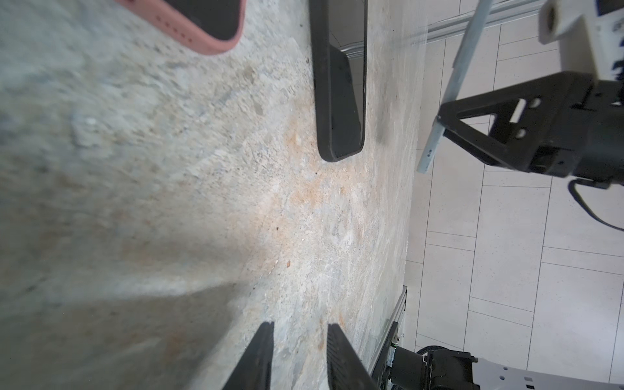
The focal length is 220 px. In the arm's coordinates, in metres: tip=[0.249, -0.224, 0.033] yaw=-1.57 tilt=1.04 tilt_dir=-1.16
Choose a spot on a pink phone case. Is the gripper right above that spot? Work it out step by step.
Pink phone case: at (180, 34)
Going straight down, the gripper lands at: (252, 313)
Offset right in the image ≈ -0.034 m
Offset up in the image ≈ 0.102 m
Image right, in the arm's axes = (cos(yaw), sin(yaw)) = (cos(-1.57), sin(-1.57)) = (0.001, -1.000)
Image up, in the arm's axes = (-sin(yaw), cos(yaw)) = (1.000, 0.001)
Move = offset right * image right + offset up * image up = -0.034 * (0.001, -1.000) + 0.102 * (1.000, 0.001) = (0.102, 0.034) m
New position = tip + move = (0.249, -0.224) + (0.102, 0.034) = (0.351, -0.190) m
Length of the move = sqrt(0.102^2 + 0.034^2) = 0.108 m
Lined up (within 0.02 m)? 0.108 >= 0.02, so no
